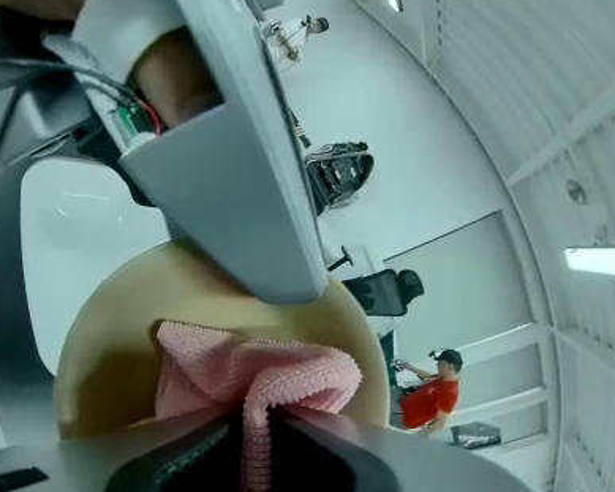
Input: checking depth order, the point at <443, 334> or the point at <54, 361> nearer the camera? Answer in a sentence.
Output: The point at <54, 361> is nearer the lens.
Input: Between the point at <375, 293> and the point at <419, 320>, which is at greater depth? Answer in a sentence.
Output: The point at <419, 320> is the farther one.
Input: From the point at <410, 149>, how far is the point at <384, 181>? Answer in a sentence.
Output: It's about 0.55 metres.
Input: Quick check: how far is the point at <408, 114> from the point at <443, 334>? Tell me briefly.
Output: Roughly 3.04 metres.
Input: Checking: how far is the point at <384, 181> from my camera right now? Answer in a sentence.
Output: It's 3.30 metres away.
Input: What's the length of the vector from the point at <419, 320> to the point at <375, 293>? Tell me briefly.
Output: Best guess: 1.58 metres.
